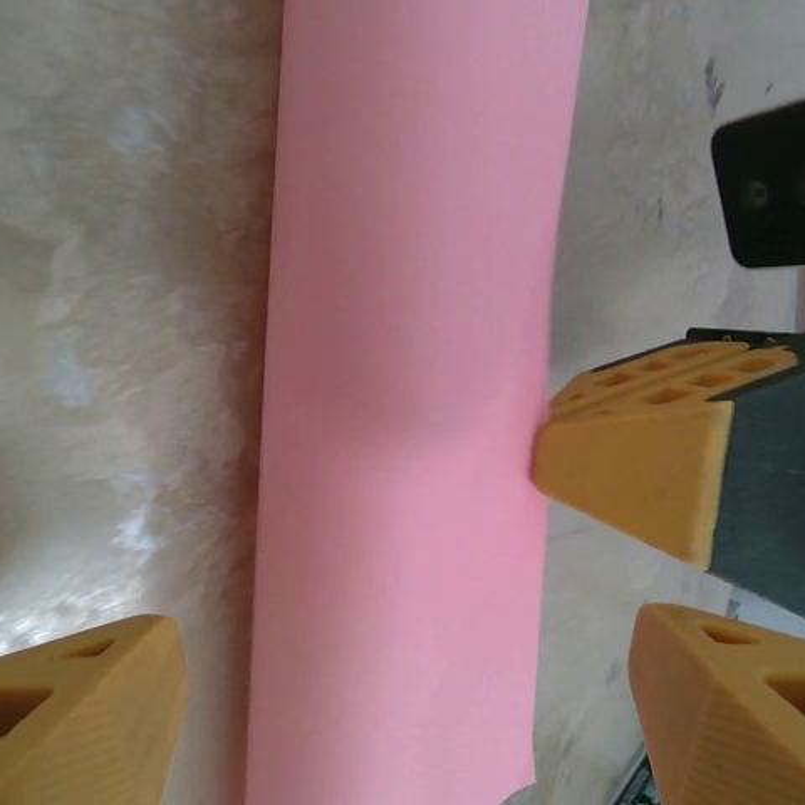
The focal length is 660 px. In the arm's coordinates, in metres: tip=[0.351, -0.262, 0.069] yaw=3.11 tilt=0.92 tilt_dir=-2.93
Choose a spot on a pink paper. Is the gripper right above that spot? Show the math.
Pink paper: pixel (426, 109)
Going straight down, the gripper lands at: (189, 533)
Error right in the picture ≈ 0.029 m
Error up in the picture ≈ 0.075 m
Picture right, in the arm's axes = (cos(yaw), sin(yaw)) = (cos(3.11), sin(3.11)) = (-1.000, 0.032)
Picture up, in the arm's axes = (-sin(yaw), cos(yaw)) = (-0.032, -1.000)
Move = error right × picture right + error up × picture up = 0.029 × (-1.000, 0.032) + 0.075 × (-0.032, -1.000) = (-0.031, -0.074) m
Target = tip + move = (0.351, -0.262) + (-0.031, -0.074) = (0.320, -0.336) m
Distance to move = √((-0.031)² + (-0.074)²) = 0.080 m
Lined up (within 0.02 m)? 0.080 ≥ 0.02, so no
